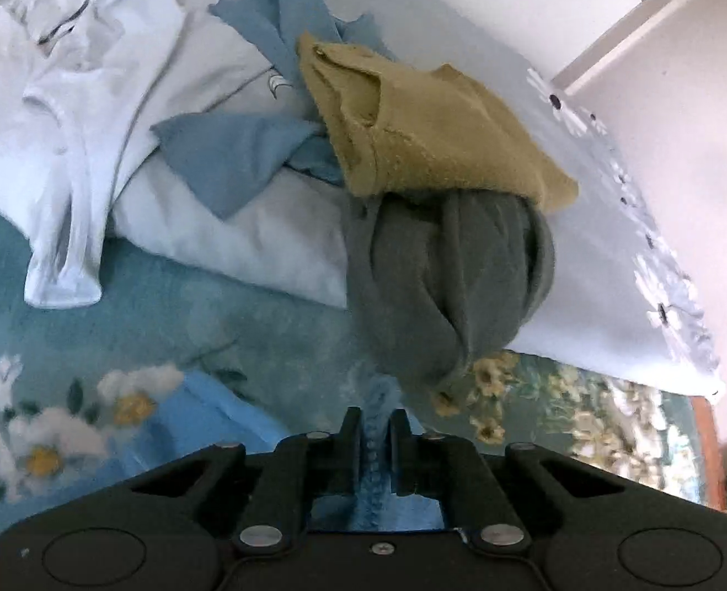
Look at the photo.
What's the depth to the pale pillow at pixel (598, 289)? 53.0 cm
Depth of the white shirt at pixel (64, 113) from the viewer? 22.2 cm
Depth estimate for the floral bedspread at pixel (168, 312), please. 27.7 cm
Is it the case that the blue fleece garment at pixel (224, 411) is closer to the camera than the surface at (414, 158)? Return a boolean. true
How far would I have to move to get from the blue fleece garment at pixel (224, 411) to the pale pillow at pixel (598, 289) in a straight line? 52.3 cm
What depth would a depth sensor at the camera report for the surface at (110, 453)? 21.3 cm
Between the surface at (90, 70) and the surface at (243, 36), which is nearer the lens? the surface at (90, 70)
Checking: how far is the surface at (346, 377) from my camera right now? 32.5 cm
